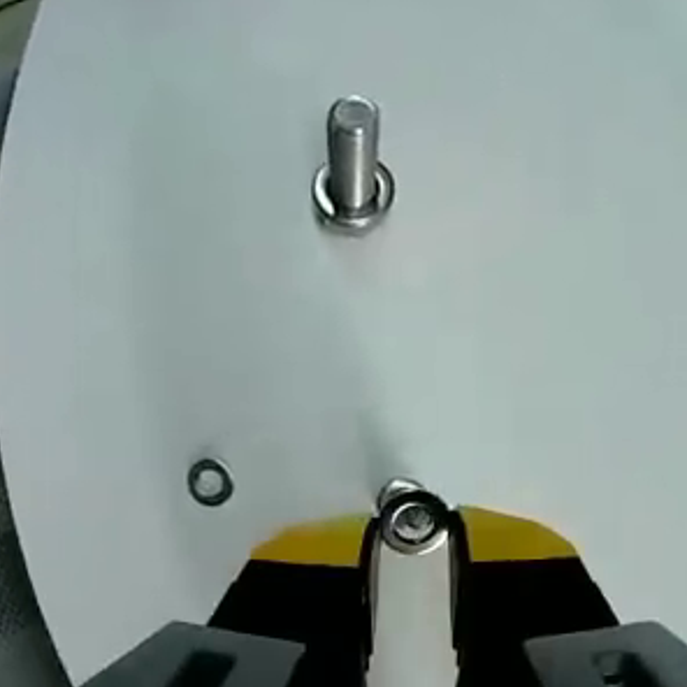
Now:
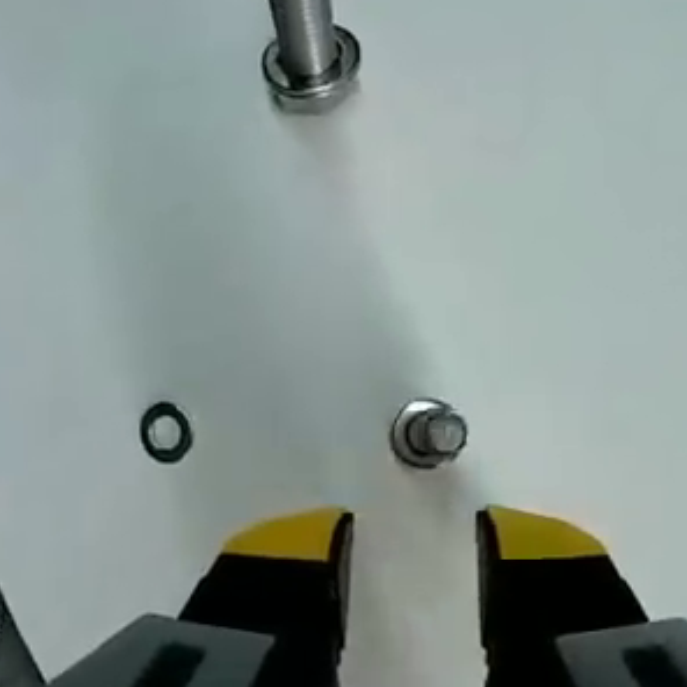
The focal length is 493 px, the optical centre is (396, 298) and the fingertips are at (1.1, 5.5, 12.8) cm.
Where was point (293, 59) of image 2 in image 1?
[339, 192]
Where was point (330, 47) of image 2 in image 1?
[371, 186]
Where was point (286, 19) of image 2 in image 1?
[339, 164]
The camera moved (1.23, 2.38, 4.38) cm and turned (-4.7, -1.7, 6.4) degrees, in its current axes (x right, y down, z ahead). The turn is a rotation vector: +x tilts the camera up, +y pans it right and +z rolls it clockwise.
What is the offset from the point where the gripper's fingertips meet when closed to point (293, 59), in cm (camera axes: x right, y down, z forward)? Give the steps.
In image 1: (339, 192)
Lens distortion: too large to triangulate
Depth by eye ~ 15.2 cm
Right of the camera ~ -3.5 cm
Down from the camera ~ -8.2 cm
From the fingertips = (right, down, depth) - fingertips = (-3.5, -8.2, 15.2) - (1.1, 5.5, 12.8) = (-4.6, -13.7, 2.4) cm
Between the fingers? no
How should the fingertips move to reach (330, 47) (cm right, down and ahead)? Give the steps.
In image 1: (371, 186)
Lens distortion: too large to triangulate
Depth by eye ~ 15.1 cm
Right of the camera ~ -2.2 cm
Down from the camera ~ -8.5 cm
From the fingertips = (right, down, depth) - fingertips = (-2.2, -8.5, 15.1) - (1.1, 5.5, 12.8) = (-3.3, -14.0, 2.3) cm
Between the fingers? no
